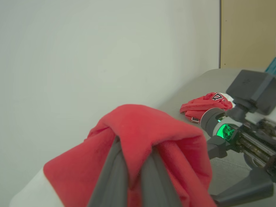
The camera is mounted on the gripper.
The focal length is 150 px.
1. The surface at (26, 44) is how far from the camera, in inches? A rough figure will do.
15 in
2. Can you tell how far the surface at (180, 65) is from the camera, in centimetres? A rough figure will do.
99 cm
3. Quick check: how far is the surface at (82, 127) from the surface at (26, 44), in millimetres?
338 mm
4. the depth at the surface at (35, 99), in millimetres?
429 mm
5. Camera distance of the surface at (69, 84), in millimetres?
496 mm
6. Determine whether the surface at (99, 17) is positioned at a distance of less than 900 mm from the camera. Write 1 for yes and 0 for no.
1
